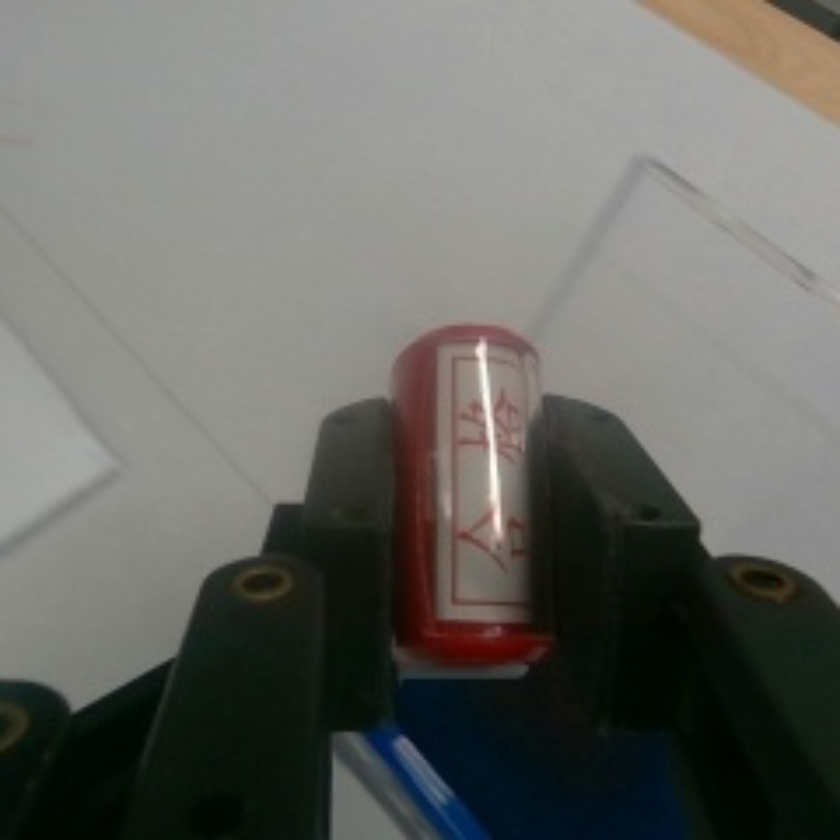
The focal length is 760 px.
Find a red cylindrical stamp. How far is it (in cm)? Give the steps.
Position in the image: (467, 393)
Opposite edges: (467, 326), (472, 662)
Span in the image = √((472 − 467)² + (662 − 326)²) = 336 px
Actual span ≈ 4.1 cm
Distance from the camera = focal length × actual span / span in the image = 760 × 4.1 / 336 = 9.3 cm
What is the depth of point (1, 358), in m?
0.233
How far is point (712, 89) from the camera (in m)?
0.339
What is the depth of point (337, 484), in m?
0.084
